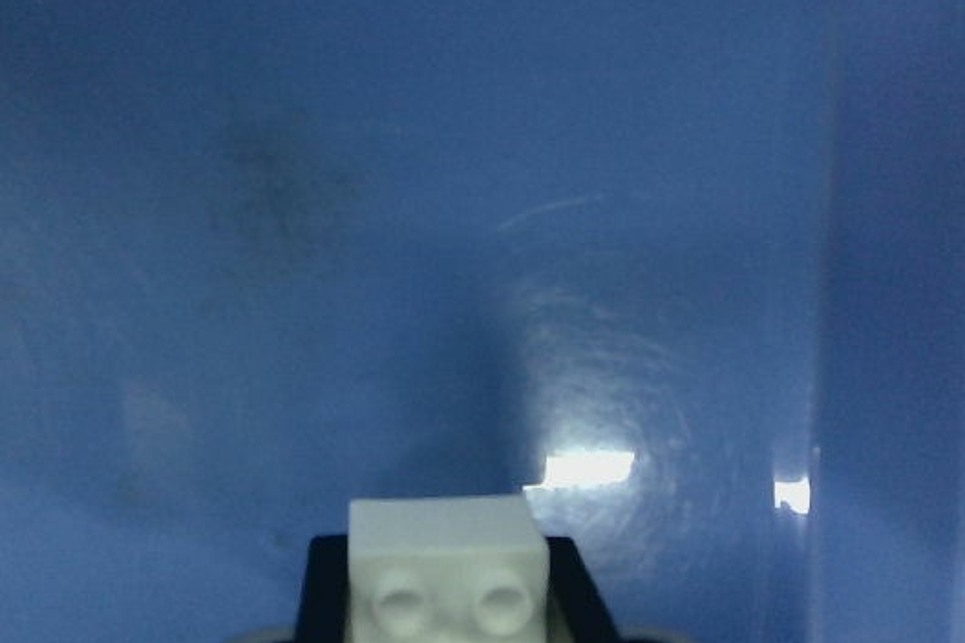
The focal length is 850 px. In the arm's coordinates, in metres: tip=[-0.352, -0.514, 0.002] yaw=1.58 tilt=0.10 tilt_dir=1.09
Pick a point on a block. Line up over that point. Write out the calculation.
Block: pixel (446, 572)
Spot straight below the gripper: (450, 578)
Offset right in the image ≈ -0.005 m
Offset up in the image ≈ 0.013 m
Image right, in the arm's axes = (cos(yaw), sin(yaw)) = (cos(1.58), sin(1.58)) = (-0.009, 1.000)
Image up, in the arm's axes = (-sin(yaw), cos(yaw)) = (-1.000, -0.009)
Move = offset right · image right + offset up · image up = -0.005 · (-0.009, 1.000) + 0.013 · (-1.000, -0.009) = (-0.013, -0.005) m
Goal = tip + move = (-0.352, -0.514) + (-0.013, -0.005) = (-0.365, -0.519) m
Distance to move = √((-0.013)² + (-0.005)²) = 0.014 m
Lined up before the move (within 0.02 m)? 0.014 < 0.02, so yes
